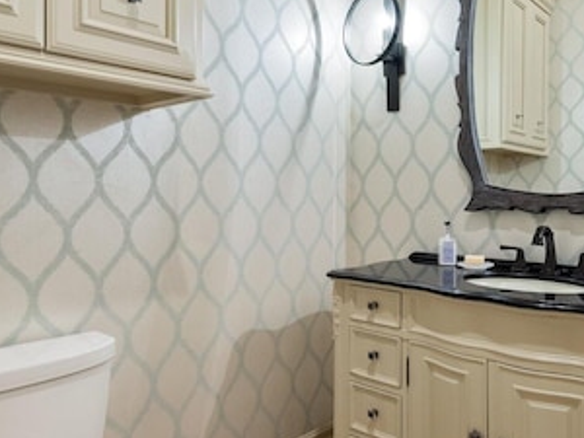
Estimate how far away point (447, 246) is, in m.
2.002
